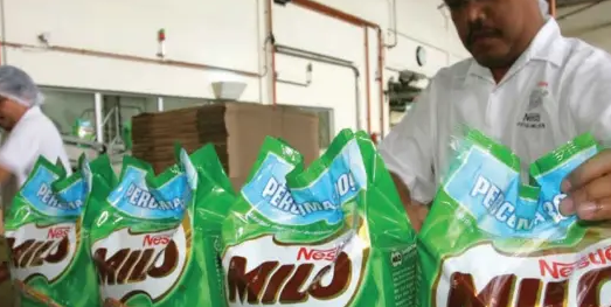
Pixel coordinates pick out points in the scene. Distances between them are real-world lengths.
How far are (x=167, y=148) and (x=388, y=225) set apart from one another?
2733 mm

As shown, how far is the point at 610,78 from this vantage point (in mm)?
1019

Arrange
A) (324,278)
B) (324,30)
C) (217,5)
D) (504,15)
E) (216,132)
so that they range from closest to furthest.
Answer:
1. (324,278)
2. (504,15)
3. (216,132)
4. (217,5)
5. (324,30)

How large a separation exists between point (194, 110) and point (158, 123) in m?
0.31

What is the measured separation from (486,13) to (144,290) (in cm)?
96

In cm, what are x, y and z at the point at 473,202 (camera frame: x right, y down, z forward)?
(15, 4, 50)

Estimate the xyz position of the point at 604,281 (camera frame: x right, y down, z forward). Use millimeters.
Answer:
(254, 109, 461)

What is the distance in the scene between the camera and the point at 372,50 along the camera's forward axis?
6691 mm

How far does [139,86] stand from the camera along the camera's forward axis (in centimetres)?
398

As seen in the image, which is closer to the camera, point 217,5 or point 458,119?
point 458,119

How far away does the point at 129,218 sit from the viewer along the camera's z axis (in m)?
0.68

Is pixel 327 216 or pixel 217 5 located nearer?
pixel 327 216

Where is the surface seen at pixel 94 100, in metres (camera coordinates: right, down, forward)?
(-1.43, -0.36, 3.75)

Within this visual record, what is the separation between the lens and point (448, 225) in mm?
496

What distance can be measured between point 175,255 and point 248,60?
4.38 m

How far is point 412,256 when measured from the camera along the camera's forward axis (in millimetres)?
566

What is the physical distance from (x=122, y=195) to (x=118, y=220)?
0.03 m

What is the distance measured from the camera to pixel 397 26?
724 centimetres

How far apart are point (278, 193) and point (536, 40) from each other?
937 mm

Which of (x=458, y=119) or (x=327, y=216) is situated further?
(x=458, y=119)

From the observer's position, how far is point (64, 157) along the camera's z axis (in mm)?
2312

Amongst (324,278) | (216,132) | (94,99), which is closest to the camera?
(324,278)

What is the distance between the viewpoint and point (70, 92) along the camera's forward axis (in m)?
3.60
